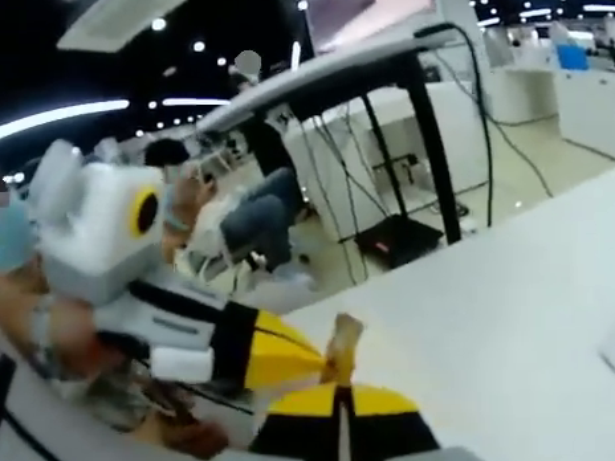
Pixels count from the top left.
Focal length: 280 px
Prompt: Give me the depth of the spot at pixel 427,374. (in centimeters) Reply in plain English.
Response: It's roughly 14 cm from the lens.

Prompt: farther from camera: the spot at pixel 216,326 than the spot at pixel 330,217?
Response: Nope.

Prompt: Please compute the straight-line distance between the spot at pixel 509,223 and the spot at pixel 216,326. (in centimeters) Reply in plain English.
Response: Somewhere around 26 cm.

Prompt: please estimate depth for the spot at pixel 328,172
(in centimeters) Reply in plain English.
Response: About 159 cm from the camera.

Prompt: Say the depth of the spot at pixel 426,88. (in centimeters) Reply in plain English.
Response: About 40 cm.

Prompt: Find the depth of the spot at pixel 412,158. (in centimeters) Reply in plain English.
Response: About 181 cm from the camera.

